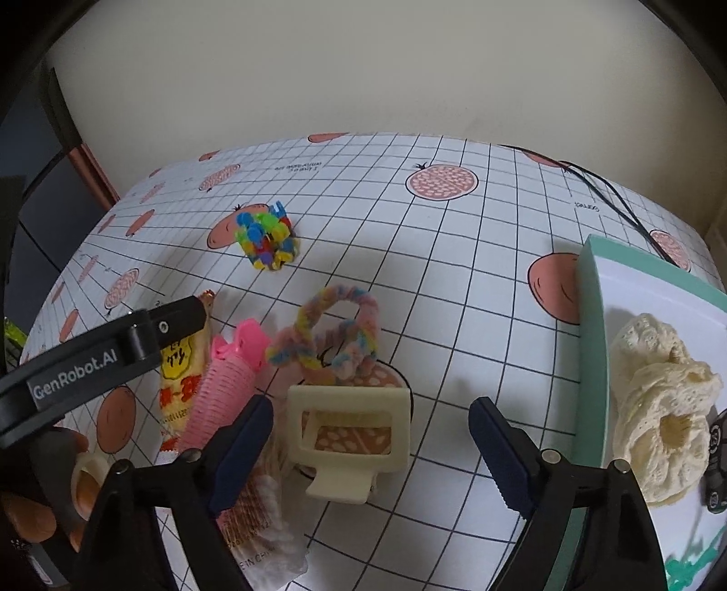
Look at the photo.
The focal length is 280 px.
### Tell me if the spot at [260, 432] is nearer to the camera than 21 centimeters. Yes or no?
Yes.

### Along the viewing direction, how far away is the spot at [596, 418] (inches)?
Roughly 3.4 inches.

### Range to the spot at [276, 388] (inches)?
Roughly 5.8 inches.

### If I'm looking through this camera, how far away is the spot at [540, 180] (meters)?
Roughly 0.214 meters.

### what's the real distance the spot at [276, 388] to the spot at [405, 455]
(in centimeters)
Roughly 8.3 centimeters.

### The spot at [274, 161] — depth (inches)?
Roughly 12.5 inches.

